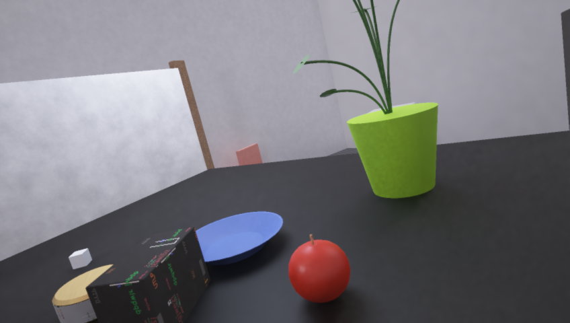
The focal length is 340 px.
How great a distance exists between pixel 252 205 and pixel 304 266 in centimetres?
38.7

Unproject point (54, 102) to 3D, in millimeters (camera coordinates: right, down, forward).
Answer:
(-586, -150, 868)

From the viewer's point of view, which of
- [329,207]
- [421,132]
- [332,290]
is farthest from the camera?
[329,207]

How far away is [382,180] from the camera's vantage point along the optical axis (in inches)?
21.64

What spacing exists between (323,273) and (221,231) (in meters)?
0.285

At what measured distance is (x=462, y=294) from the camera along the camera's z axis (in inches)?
11.72

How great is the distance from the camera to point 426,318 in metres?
0.280

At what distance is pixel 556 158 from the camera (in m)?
0.554

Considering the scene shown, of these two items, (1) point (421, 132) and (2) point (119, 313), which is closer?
(2) point (119, 313)

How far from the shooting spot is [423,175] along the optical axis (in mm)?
533

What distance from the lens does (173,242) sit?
376mm

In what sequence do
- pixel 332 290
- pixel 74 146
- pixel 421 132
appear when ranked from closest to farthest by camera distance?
pixel 332 290 → pixel 421 132 → pixel 74 146

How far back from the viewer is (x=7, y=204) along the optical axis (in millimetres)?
770

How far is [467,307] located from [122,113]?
100.7 cm

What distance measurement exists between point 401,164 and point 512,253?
0.210 meters

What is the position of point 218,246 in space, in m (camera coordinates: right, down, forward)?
(-0.101, 0.129, 0.517)

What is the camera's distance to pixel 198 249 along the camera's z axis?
0.412 m

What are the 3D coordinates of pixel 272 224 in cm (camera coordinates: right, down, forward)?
(-1.9, 9.6, 52.2)

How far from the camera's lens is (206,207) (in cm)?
75.6

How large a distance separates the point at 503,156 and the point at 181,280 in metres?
0.589

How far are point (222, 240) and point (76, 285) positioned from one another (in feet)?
0.651

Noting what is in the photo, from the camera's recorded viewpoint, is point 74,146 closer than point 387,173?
No

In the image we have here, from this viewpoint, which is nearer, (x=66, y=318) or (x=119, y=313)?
(x=119, y=313)
